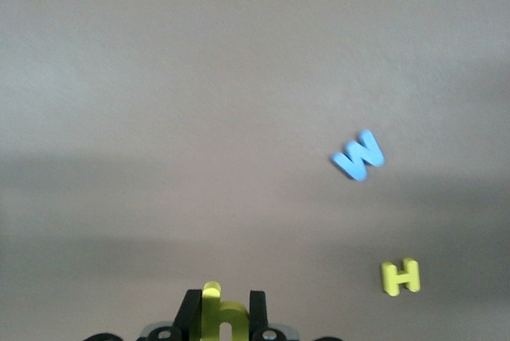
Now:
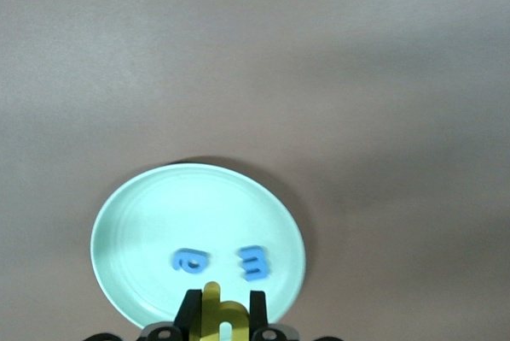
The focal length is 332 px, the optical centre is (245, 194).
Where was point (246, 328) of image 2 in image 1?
moved
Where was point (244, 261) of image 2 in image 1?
out of view
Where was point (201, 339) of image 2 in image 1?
moved
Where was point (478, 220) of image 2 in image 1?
[148, 251]
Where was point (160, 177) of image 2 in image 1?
out of view
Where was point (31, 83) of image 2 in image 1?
out of view
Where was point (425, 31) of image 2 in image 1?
[79, 40]
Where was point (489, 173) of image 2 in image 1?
[153, 199]
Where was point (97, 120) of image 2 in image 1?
out of view
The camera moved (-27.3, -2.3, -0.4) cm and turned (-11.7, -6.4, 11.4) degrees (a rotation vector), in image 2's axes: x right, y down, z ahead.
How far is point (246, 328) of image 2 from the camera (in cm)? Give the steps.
In image 1: it moved, so can't triangulate
Estimated depth ≈ 14.8 cm
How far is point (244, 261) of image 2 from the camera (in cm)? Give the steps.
In image 1: out of view, so can't triangulate
Estimated depth ≈ 32.9 cm
